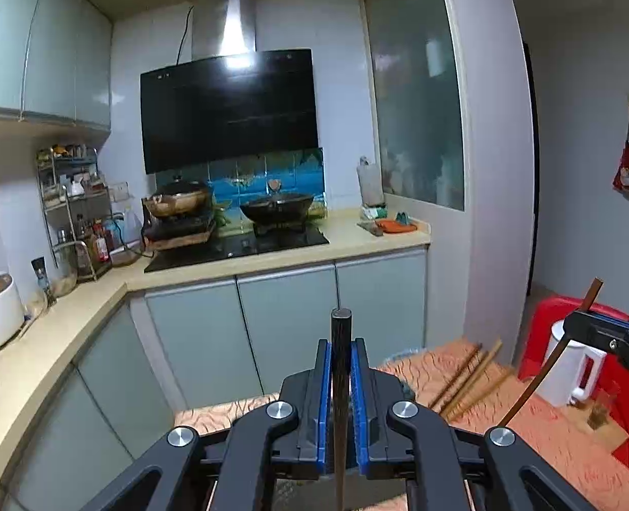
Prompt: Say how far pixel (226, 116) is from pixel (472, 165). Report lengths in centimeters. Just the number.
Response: 109

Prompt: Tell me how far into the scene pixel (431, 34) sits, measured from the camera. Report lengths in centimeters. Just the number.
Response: 88

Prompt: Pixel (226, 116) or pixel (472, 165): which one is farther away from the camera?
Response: pixel (226, 116)

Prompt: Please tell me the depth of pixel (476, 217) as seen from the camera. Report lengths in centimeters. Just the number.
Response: 90

